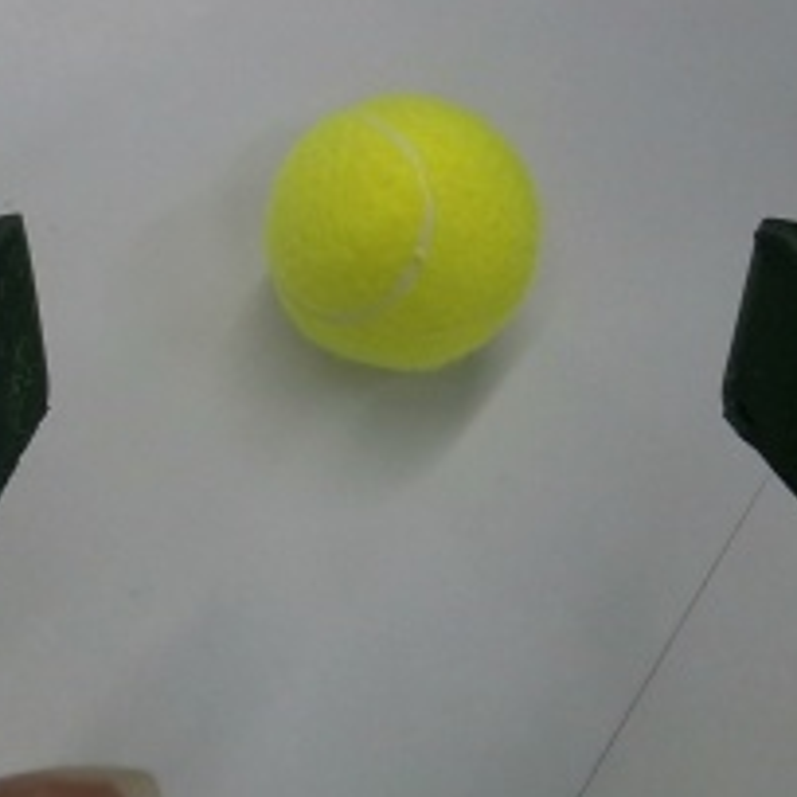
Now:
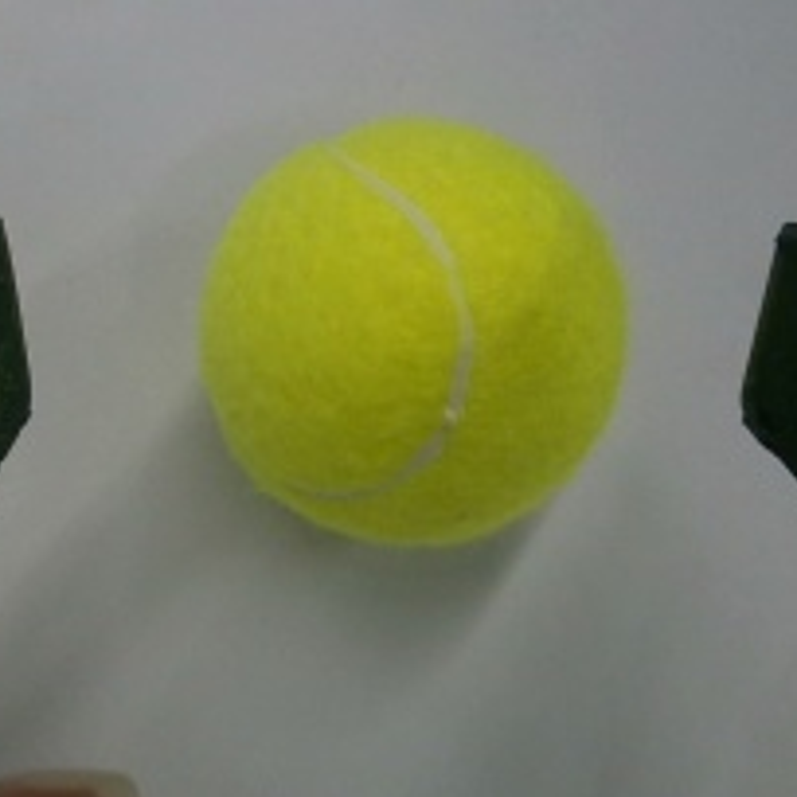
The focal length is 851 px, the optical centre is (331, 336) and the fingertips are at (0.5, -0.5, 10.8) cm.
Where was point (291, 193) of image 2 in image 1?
[324, 132]
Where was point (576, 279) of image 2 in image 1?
[497, 177]
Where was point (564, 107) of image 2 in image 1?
[519, 116]
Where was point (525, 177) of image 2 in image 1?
[467, 121]
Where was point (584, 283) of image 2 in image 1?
[502, 180]
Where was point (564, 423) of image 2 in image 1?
[494, 265]
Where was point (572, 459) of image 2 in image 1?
[504, 295]
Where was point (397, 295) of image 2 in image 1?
[388, 181]
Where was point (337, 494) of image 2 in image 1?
[353, 314]
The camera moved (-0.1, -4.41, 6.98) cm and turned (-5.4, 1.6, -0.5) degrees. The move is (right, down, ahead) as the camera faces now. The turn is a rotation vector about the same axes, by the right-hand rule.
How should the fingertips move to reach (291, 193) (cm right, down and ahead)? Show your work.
Same point in image 1: (324, 132)
Lens distortion: small
Corrected for the turn = (324, 132) rotated by (5.4, -1.6, 0.5) degrees = (302, 45)
Parallax in y = 45 − 193 = -148 px
Pixels from centre = 45 − 336 = -291 px
Depth = (focal length × move down − pixels from centre × move ahead) / parallax = (851 × (-4.41) − (-291) × 6.98) / (-148) = (-3752.91 − (-2031.18)) / (-148) = -1721.73 / (-148) = 11.6 cm
Right of the camera = (x − centre x) × depth / focal length = (291 − 331) × 11.6 / 851 = -0.5 cm
Down from the camera = (y − centre y) × depth / focal length = (193 − 336) × 11.6 / 851 = -1.9 cm
From the fingertips = (right, down, depth) − fingertips = (-0.5, -1.9, 11.6) − (0.5, -0.5, 10.8) = (-1.0, -1.4, 0.8) cm
Between the fingers? maybe
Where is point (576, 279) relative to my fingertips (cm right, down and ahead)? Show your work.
Same point in image 1: (497, 177)
Lens distortion: small
Corrected for the turn = (497, 177) rotated by (5.4, -1.6, 0.5) degrees = (478, 95)
Parallax in y = 95 − 279 = -184 px
Pixels from centre = 95 − 336 = -241 px
Depth = (focal length × move down − pixels from centre × move ahead) / parallax = (851 × (-4.41) − (-241) × 6.98) / (-184) = (-3752.91 − (-1682.18)) / (-184) = -2070.73 / (-184) = 11.3 cm
Right of the camera = (x − centre x) × depth / focal length = (576 − 331) × 11.3 / 851 = 3.3 cm
Down from the camera = (y − centre y) × depth / focal length = (279 − 336) × 11.3 / 851 = -0.8 cm
From the fingertips = (right, down, depth) − fingertips = (3.3, -0.8, 11.3) − (0.5, -0.5, 10.8) = (2.8, -0.3, 0.5) cm
Between the fingers? maybe
